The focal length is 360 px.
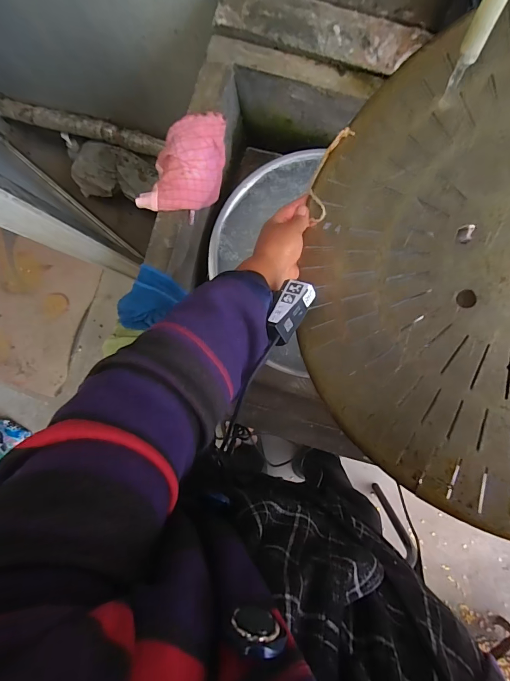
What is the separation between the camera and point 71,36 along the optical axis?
707 millimetres

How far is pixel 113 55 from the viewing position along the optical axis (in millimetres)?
703

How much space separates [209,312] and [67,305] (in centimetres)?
104.7

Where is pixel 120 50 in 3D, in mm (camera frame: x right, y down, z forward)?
(-250, -539, 682)

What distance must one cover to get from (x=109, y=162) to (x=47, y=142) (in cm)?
47.5

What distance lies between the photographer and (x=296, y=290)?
38.0cm

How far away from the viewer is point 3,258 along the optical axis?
1194 millimetres

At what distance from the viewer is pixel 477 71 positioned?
35.9cm

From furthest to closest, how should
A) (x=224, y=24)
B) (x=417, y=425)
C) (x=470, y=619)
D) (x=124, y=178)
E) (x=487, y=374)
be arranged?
(x=470, y=619)
(x=124, y=178)
(x=224, y=24)
(x=417, y=425)
(x=487, y=374)

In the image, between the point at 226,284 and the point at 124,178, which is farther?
the point at 124,178

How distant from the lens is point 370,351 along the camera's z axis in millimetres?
426

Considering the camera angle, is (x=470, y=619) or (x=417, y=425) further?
(x=470, y=619)

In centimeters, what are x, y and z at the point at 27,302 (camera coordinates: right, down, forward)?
(-75.6, -12.7, 120.8)

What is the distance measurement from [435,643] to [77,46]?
41.23 inches

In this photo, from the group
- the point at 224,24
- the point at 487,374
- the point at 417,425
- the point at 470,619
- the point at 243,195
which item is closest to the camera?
the point at 487,374

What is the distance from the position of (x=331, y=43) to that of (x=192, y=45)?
0.911ft

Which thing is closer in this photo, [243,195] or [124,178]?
[243,195]

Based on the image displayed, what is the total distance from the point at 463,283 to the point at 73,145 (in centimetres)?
113.0

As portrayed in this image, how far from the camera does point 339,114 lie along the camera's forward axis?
546mm

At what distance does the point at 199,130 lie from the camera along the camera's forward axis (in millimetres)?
511

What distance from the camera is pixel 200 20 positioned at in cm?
58.3

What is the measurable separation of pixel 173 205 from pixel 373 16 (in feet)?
1.22

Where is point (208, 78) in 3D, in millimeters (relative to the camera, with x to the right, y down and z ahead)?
(-66, -371, 519)
